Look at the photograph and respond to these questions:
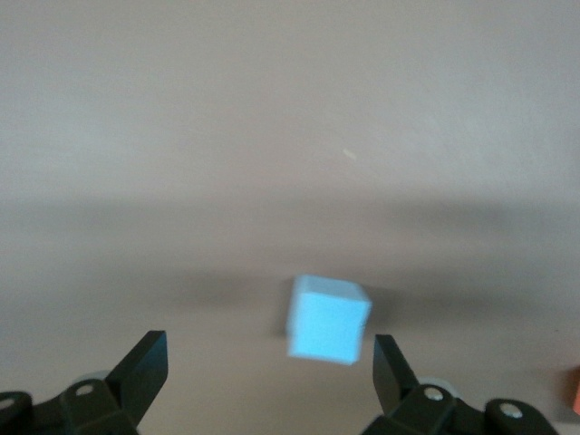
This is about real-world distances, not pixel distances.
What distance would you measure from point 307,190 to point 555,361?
33.0cm

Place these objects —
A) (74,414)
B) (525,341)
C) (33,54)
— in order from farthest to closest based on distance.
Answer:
1. (525,341)
2. (33,54)
3. (74,414)

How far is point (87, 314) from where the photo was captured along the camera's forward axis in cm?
36.4

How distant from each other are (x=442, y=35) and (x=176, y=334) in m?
0.403

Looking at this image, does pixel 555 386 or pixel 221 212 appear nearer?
pixel 221 212

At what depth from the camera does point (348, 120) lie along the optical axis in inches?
13.58

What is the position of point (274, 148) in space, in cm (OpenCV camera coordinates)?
(-1.8, -7.2, 34.7)

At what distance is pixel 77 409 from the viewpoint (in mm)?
95

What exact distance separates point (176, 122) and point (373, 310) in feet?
0.908

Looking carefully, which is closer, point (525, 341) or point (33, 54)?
point (33, 54)

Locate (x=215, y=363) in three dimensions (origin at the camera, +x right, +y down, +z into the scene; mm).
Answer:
(-83, 152, 374)

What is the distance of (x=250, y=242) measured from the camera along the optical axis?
1.176 feet

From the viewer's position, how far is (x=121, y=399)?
11.3 cm

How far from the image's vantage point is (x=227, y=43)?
0.334 meters

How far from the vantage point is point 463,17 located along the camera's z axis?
335 millimetres

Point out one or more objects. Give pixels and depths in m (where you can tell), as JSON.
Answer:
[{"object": "blue block", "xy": [328, 320], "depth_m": 0.310}, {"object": "orange block", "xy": [577, 407]}]

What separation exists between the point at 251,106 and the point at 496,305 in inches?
12.93

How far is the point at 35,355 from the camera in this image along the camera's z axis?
0.369 m
